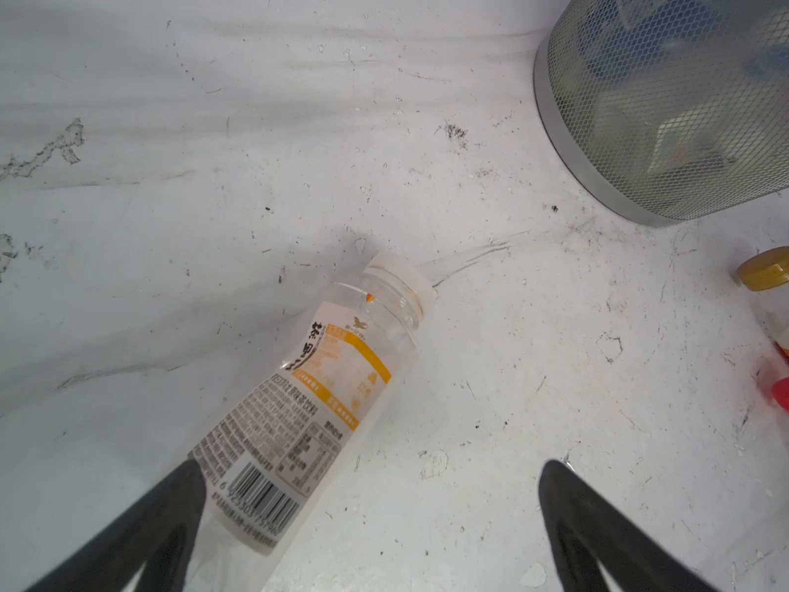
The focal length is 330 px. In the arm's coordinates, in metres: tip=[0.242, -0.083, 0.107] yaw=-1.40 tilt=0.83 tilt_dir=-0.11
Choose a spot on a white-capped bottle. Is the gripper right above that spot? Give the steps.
White-capped bottle: pixel (320, 405)
Spot straight below the gripper: (343, 464)
Gap right in the picture ~ -0.012 m
Gap up in the picture ~ 0.020 m
Picture right, in the arm's axes = (cos(yaw), sin(yaw)) = (cos(-1.40), sin(-1.40)) = (0.170, -0.985)
Picture up, in the arm's axes = (-sin(yaw), cos(yaw)) = (0.985, 0.170)
Move = gap right * picture right + gap up * picture up = -0.012 * (0.170, -0.985) + 0.020 * (0.985, 0.170) = (0.018, 0.015) m
New position = tip + move = (0.242, -0.083) + (0.018, 0.015) = (0.260, -0.068) m
Distance to move = sqrt(0.018**2 + 0.015**2) = 0.023 m
Lined up (within 0.02 m)? 0.023 >= 0.02, so no
